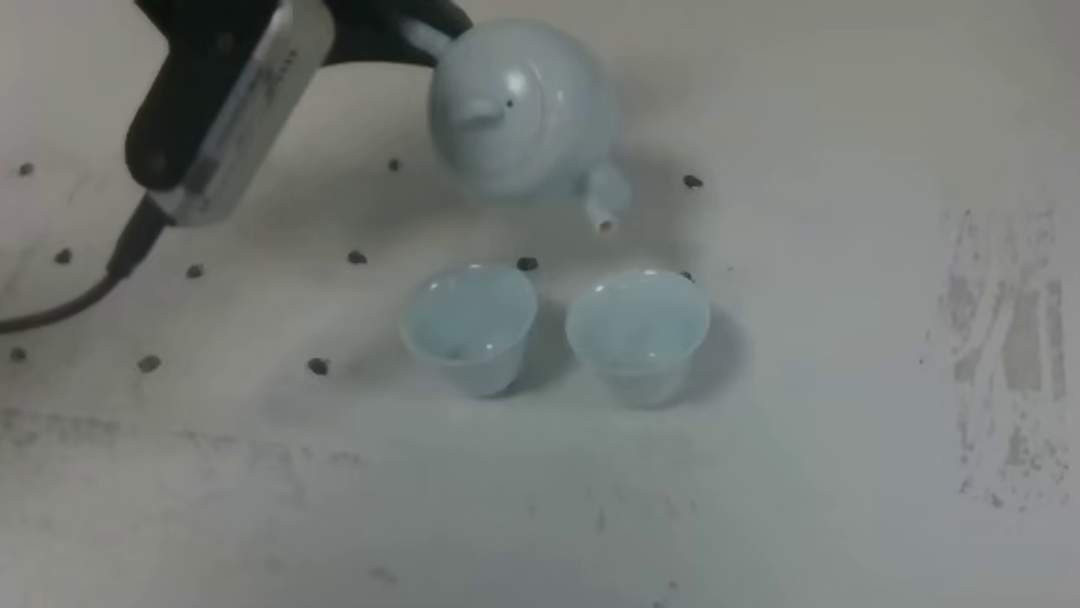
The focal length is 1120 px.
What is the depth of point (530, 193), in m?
0.442
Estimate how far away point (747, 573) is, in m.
0.417
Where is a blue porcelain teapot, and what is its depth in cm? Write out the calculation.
Location: (523, 110)
Endpoints: (431, 126), (618, 126)
Apparent size = 618 - 431 = 187 px
True size ≈ 7.4 cm
Depth = focal length * true size / apparent size = 1120 * 7.4 / 187 = 44.3 cm
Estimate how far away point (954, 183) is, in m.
0.533
